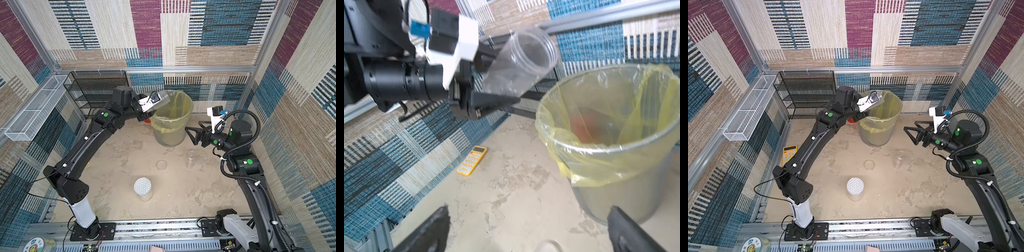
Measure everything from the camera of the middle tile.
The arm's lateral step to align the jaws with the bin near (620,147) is 125 millimeters to the right.
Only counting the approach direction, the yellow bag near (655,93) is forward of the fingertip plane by 283 millimeters.
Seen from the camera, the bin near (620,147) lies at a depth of 243 millimeters.
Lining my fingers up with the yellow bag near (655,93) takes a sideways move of 257 millimeters to the right.
